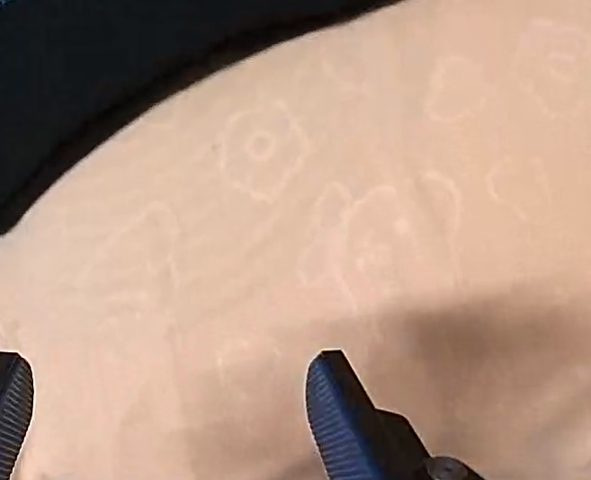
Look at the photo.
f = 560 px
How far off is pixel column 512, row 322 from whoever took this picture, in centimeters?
Close to 22.7 cm.
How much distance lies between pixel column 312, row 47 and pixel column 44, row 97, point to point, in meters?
About 0.163 m apart.
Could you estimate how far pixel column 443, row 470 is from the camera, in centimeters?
Roughly 8.1 cm.
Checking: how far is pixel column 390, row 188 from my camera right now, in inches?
9.7 in from the camera.
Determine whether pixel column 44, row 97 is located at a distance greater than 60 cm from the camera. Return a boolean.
False
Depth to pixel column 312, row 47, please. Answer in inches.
Around 10.5 in.
